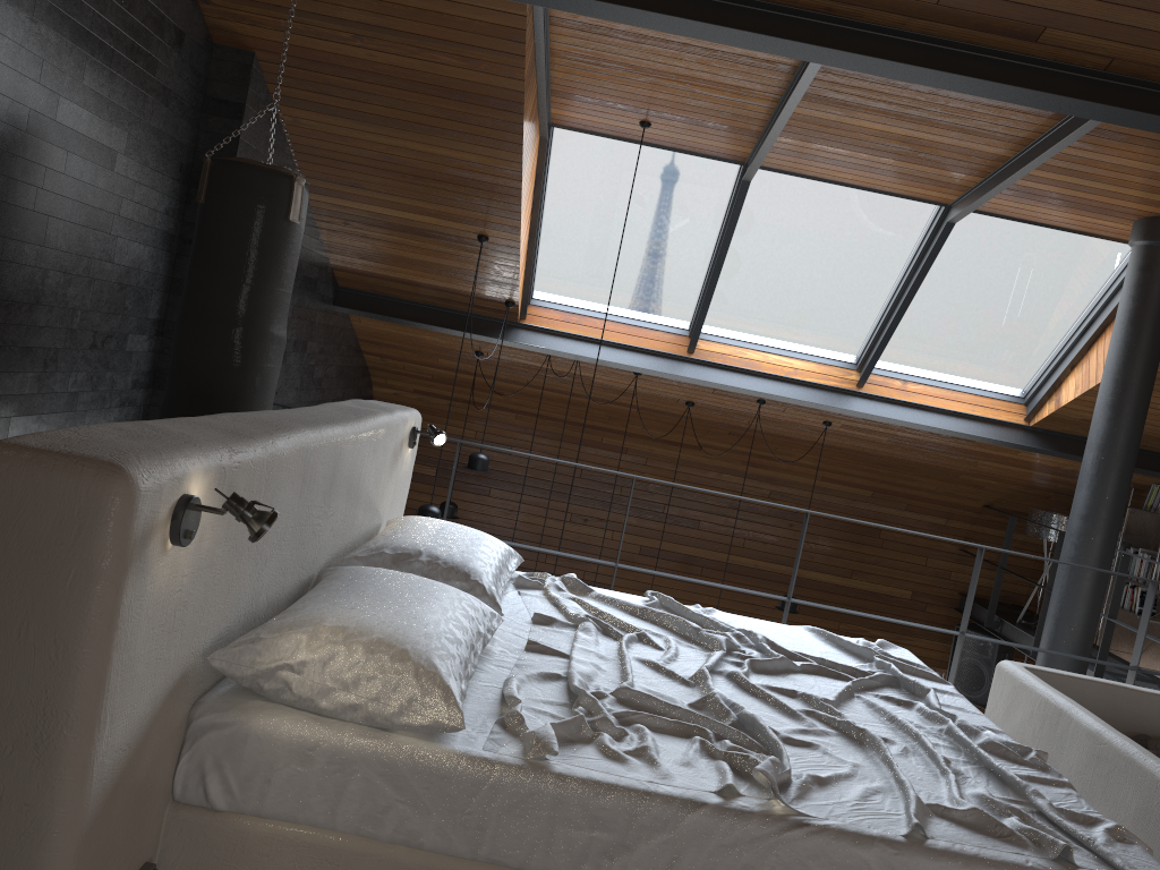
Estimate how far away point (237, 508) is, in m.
1.597
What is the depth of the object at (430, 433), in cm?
378.6
